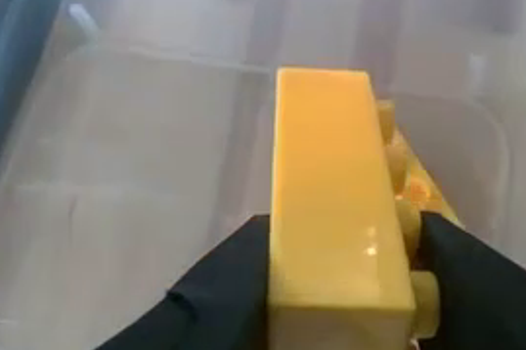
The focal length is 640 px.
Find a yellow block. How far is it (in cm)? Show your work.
Location: (339, 280)
Edge pixels: (269, 254), (406, 259)
Apparent size = sqrt((406 - 269)^2 + (259 - 254)^2) = 137 px
Real size ≈ 1.9 cm
Distance from the camera = focal length * real size / apparent size = 640 * 1.9 / 137 = 8.9 cm
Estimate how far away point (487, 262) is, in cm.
8.5
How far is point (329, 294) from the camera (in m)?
0.083
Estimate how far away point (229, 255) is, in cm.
8.8
